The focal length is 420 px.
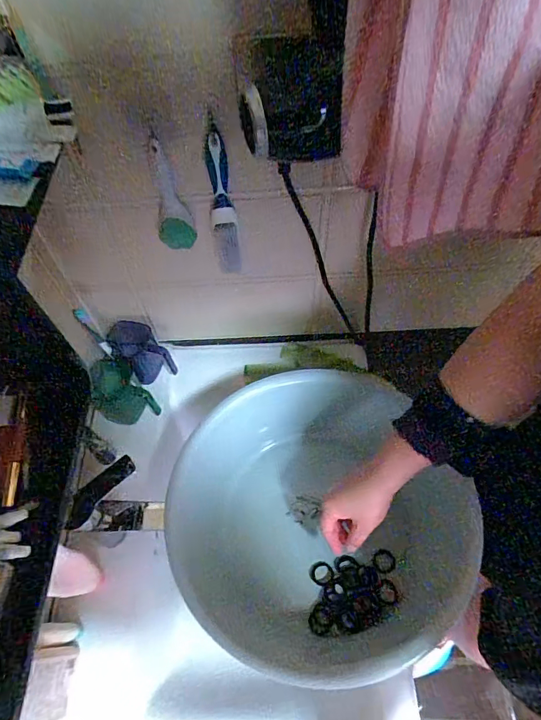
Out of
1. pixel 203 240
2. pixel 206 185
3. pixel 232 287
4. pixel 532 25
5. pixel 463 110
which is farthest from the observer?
pixel 232 287

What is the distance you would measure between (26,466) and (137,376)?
1.053 ft

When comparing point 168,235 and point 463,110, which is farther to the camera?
point 168,235

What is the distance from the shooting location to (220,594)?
0.562m

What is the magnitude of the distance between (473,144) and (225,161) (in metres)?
0.271

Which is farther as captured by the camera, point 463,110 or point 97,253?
point 97,253

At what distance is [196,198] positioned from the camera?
0.549 metres

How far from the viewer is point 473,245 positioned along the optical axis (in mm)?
418

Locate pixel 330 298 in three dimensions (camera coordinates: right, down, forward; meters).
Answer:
(0.098, -0.100, 0.721)

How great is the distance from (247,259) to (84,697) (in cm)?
64.1

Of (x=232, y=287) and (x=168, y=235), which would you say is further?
(x=232, y=287)

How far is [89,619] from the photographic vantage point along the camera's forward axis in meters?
0.558

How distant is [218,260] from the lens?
0.633 metres

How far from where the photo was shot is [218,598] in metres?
0.556

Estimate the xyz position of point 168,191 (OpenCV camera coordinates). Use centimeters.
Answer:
(-12.9, -20.7, 53.6)

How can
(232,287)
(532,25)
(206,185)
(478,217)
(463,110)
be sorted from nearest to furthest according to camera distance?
(532,25)
(463,110)
(478,217)
(206,185)
(232,287)

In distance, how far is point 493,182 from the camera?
1.226 ft

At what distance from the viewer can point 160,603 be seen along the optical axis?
632mm

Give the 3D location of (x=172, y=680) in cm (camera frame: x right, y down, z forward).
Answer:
(-14.7, 47.9, 58.3)

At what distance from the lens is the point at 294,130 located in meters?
0.396

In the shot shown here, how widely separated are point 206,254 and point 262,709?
655 millimetres

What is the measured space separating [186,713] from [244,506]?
0.292 metres

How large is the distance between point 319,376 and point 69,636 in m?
0.498
